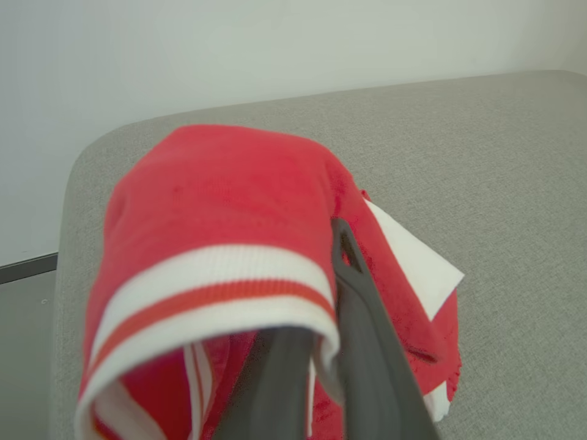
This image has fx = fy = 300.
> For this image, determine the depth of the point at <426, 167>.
0.294m.
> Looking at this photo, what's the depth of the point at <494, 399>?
0.173m.
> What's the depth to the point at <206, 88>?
0.427m.
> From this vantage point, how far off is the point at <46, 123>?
0.413m.
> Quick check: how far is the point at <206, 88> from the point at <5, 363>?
0.511m.
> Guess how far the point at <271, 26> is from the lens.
0.385m.
